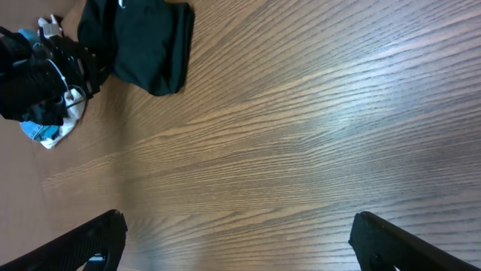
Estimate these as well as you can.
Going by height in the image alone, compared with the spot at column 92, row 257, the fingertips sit higher.
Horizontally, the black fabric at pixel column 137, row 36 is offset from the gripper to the left.
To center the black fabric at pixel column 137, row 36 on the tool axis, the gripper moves 179 mm left and 51 mm up.
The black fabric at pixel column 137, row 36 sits 426 mm from the camera.
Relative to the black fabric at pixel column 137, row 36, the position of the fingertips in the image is lower.
